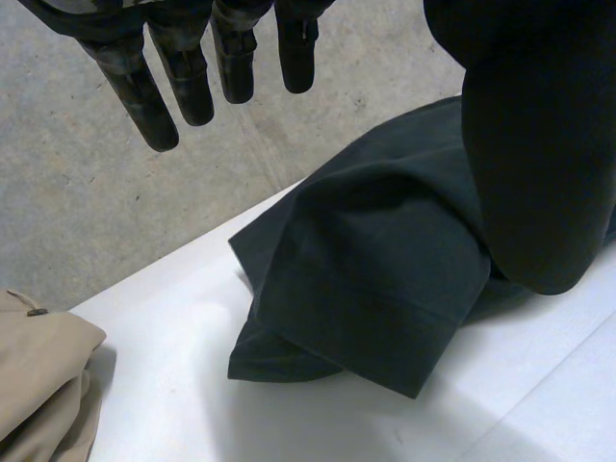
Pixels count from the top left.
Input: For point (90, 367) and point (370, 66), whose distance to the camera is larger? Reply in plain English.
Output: Looking at point (90, 367) and point (370, 66), the one further back is point (370, 66).
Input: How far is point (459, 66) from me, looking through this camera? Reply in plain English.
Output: The estimated depth of point (459, 66) from the camera is 78.4 centimetres.
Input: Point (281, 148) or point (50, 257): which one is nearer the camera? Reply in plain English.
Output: Depth-wise, of point (281, 148) and point (50, 257), the nearer is point (50, 257).
